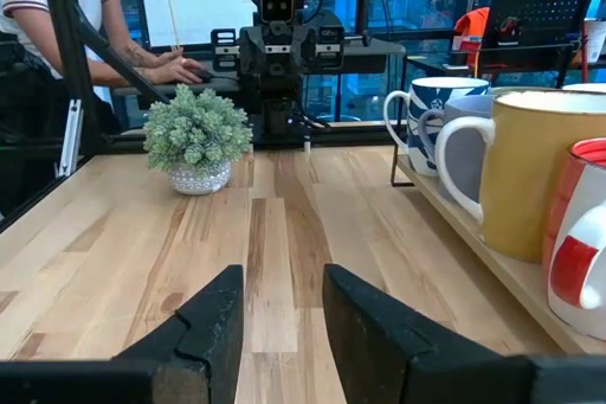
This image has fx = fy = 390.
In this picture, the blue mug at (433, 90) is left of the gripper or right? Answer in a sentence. Compared with the jaws, the blue mug at (433, 90) is off to the right.
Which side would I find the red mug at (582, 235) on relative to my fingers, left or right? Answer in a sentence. To grasp the red mug at (582, 235), the jaws have to slide right.
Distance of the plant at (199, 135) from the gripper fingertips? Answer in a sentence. Measured from the fingertips, the plant at (199, 135) is 39.6 cm away.
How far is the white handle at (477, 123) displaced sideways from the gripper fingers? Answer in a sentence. The left/right gap between the gripper fingers and the white handle at (477, 123) measures 16.3 cm to the right.
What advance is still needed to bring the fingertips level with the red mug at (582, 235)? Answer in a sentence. In the pointing direction, the distance still to close between the jaws and the red mug at (582, 235) is 7.4 cm.
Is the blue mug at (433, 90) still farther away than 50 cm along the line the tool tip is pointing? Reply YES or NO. NO
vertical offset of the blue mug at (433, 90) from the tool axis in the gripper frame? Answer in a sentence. The up/down offset of the blue mug at (433, 90) from the tool axis, in the gripper frame, is 3.4 cm up.
